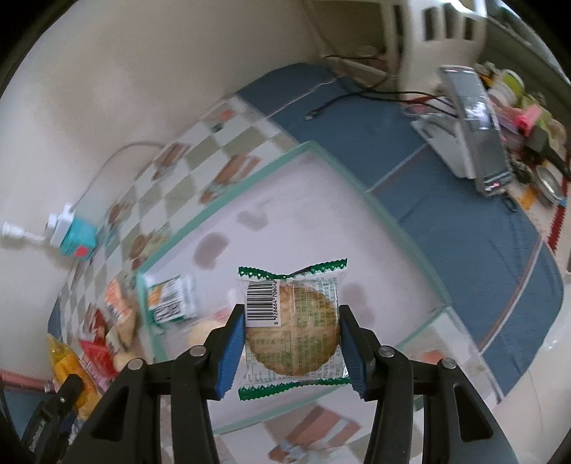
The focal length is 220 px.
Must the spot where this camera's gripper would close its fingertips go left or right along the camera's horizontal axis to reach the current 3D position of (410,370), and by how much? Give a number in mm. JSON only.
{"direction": "right", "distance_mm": 42}

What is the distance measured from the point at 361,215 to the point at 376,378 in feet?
0.588

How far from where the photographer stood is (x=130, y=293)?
0.285 meters

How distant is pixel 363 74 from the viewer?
304 mm

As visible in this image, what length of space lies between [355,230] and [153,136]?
451 mm

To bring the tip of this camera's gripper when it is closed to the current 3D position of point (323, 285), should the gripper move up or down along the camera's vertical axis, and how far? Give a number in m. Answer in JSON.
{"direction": "up", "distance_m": 0.019}

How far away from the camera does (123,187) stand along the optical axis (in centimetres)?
39.3

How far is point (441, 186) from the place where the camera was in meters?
0.203

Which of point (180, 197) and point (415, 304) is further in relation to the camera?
point (180, 197)

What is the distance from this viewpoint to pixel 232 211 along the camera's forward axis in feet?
0.870

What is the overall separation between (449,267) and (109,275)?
532 millimetres

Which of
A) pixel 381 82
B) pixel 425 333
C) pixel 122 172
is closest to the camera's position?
pixel 425 333

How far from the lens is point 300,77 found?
0.341 meters

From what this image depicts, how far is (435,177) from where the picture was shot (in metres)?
0.208

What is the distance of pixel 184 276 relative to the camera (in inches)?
9.40

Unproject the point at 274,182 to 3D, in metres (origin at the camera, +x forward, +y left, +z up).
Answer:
(0.261, 0.018, 0.085)

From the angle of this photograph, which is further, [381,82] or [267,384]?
[381,82]

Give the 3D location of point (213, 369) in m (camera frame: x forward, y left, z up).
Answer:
(0.068, 0.027, -0.042)

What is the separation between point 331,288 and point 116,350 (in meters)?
0.351

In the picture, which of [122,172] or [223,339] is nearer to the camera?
[223,339]

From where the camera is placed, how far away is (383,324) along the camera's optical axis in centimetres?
17.9

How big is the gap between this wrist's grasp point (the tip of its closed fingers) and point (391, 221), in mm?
119

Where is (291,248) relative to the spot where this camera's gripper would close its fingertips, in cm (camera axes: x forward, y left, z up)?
(9.9, -0.1, 4.0)

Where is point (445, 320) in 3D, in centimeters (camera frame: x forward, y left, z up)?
(16.2, -14.9, -6.5)

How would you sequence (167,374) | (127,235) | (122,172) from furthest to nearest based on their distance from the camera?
(122,172), (127,235), (167,374)

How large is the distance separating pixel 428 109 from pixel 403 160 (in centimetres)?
13.3

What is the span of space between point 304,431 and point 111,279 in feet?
1.323
